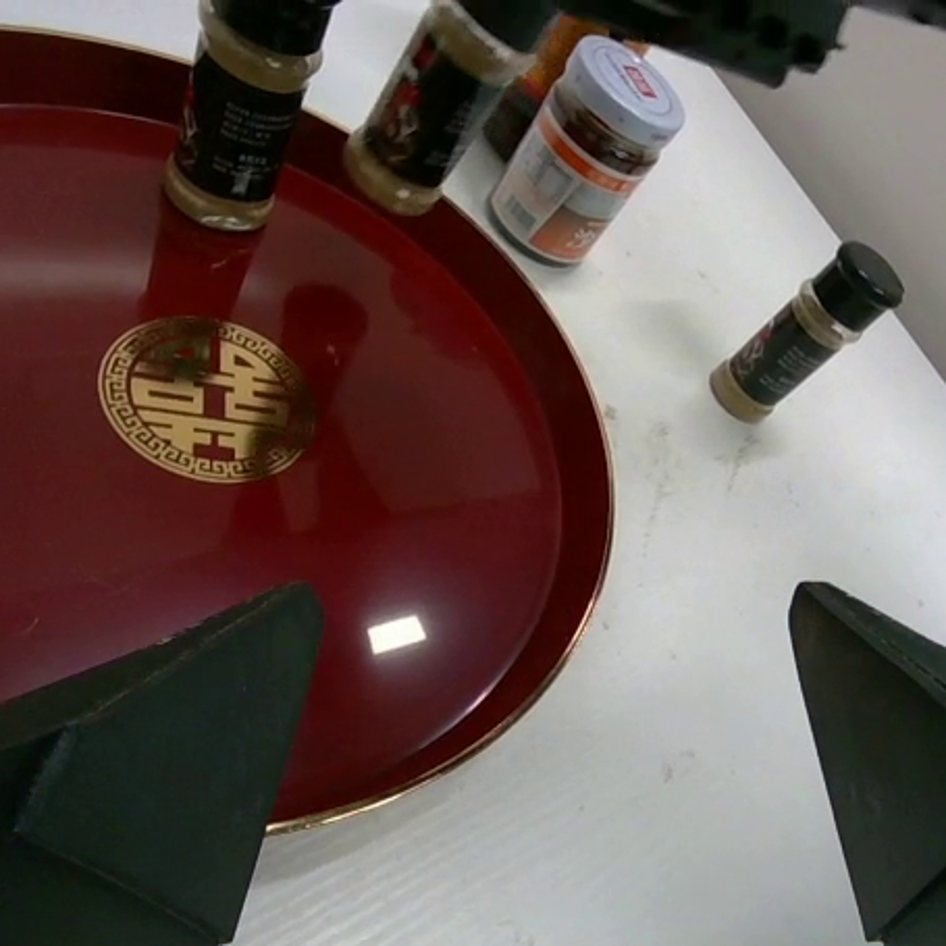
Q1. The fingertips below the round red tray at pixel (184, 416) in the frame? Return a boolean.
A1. True.

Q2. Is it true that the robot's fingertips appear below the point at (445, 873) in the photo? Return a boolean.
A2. False.

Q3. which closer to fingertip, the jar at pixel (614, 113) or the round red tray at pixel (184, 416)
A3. I'd say the round red tray.

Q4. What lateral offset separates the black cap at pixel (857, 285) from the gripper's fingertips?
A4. Looks like 138 mm right.

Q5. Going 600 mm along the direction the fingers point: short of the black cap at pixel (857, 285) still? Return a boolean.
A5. false

